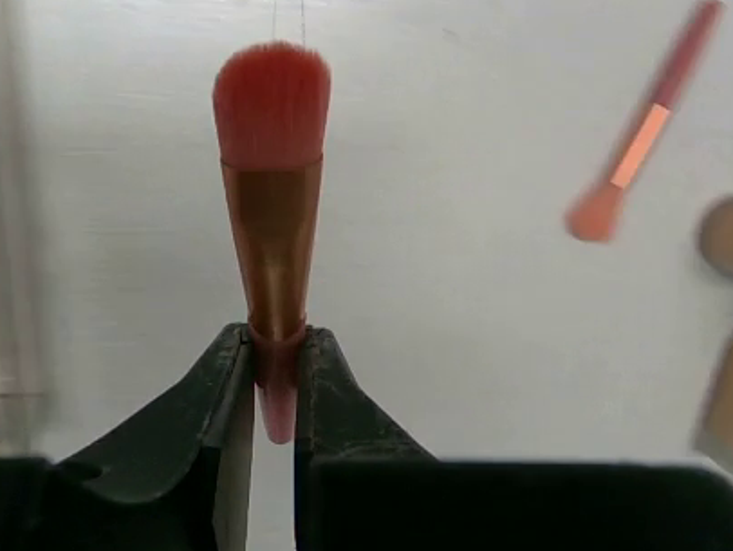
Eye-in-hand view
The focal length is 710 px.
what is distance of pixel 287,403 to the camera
Somewhere near 14.8 cm.

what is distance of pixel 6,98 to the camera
Somewhere near 26.8 cm.

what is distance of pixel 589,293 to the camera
Somewhere near 36.0 cm.

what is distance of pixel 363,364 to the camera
Somewhere near 34.5 cm.

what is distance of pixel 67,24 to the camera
Somewhere near 26.4 cm.

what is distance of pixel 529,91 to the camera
Somewhere near 31.8 cm.

